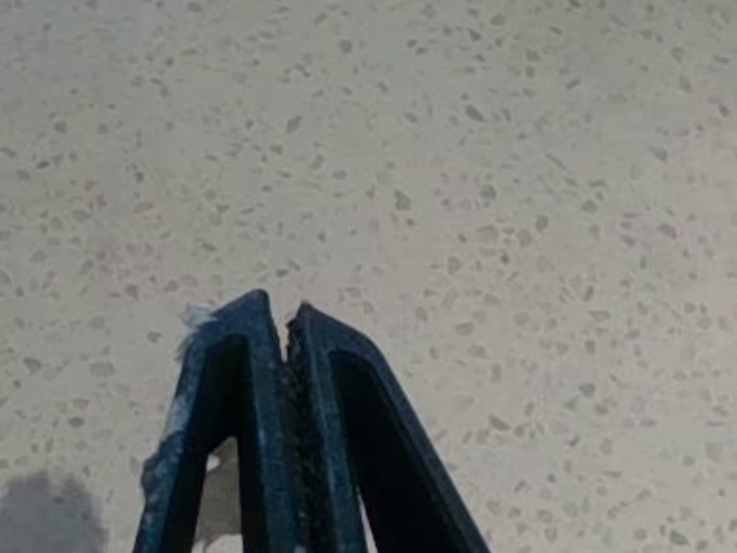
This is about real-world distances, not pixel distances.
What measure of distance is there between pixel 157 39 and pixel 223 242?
0.207ft

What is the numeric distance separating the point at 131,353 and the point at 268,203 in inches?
2.09

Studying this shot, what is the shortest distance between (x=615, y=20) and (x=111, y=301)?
158 millimetres

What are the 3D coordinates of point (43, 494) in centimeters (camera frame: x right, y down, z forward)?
(-7.5, 5.0, 27.6)

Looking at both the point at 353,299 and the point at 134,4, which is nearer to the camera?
the point at 353,299

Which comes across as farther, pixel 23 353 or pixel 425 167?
pixel 425 167

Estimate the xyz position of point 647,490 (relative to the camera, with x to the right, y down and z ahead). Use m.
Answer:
(0.063, 0.050, 0.298)

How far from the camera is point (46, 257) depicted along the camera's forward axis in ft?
0.989

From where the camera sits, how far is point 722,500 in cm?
29.9

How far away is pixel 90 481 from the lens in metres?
0.279

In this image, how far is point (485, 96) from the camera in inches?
13.39

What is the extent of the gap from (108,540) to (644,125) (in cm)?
17.5

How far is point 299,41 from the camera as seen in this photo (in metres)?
0.340

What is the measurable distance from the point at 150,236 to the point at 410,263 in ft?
0.213

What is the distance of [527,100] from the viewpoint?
1.119 ft

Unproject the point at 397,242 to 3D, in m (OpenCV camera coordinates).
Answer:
(0.006, -0.008, 0.317)

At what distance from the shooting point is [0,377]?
286mm

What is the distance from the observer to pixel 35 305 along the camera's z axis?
0.295 m

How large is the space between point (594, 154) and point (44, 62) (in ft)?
0.475

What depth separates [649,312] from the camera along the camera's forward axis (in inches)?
12.54

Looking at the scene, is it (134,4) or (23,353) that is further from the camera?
(134,4)
